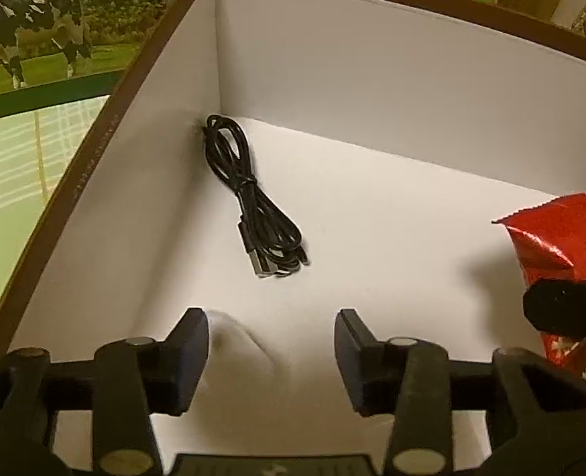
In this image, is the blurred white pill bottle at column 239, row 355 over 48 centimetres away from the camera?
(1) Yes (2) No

(2)

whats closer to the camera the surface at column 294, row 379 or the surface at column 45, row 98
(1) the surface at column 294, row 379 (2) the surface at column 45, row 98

(1)

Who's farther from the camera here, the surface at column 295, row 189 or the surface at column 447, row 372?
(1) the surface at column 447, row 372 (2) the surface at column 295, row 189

(2)

